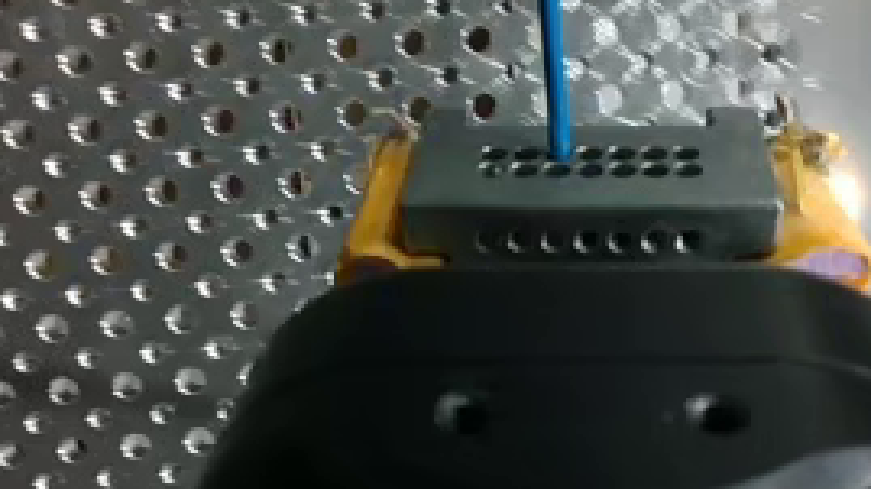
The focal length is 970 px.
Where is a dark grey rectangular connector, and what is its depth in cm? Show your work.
Pixel: (665, 195)
Endpoints: (405, 188), (774, 184)
Size in pixels = sqrt((774 - 405)^2 + (188 - 184)^2) = 369 px
Actual size: about 4.7 cm
Distance from the camera = focal length * actual size / size in pixels = 970 * 4.7 / 369 = 12.4 cm
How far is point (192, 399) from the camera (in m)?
0.311
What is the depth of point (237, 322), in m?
0.308
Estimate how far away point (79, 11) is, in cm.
28.9
